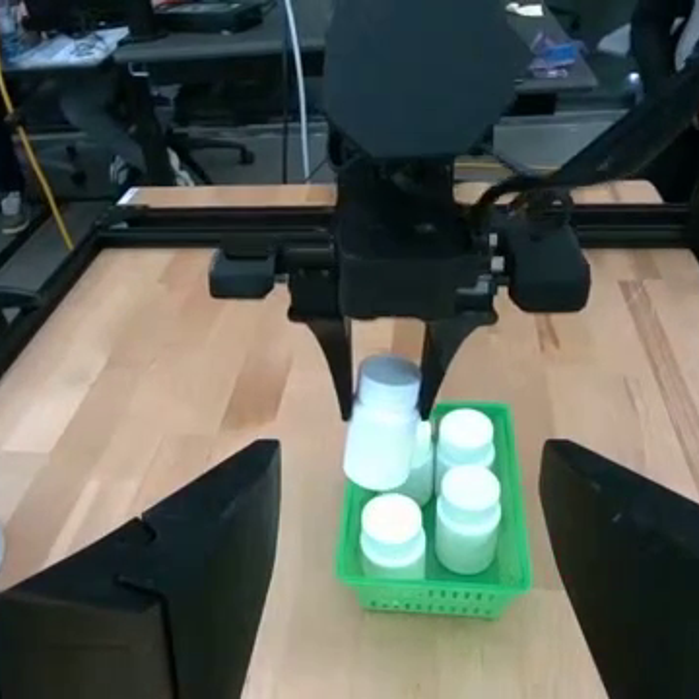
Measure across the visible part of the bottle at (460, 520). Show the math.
Actual size: about 3.9 cm
Opposite edges: (435, 520), (499, 520)
Size in the image = 499 - 435 = 64 px
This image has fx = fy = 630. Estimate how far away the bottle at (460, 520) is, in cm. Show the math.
Depth = focal length * actual size / size in the image = 630 * 3.9 / 64 = 38.4 cm
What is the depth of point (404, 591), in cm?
37.4
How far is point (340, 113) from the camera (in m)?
0.208
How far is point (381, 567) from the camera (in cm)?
37.4
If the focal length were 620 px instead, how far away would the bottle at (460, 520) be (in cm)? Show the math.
Depth = focal length * actual size / size in the image = 620 * 3.9 / 64 = 37.8 cm
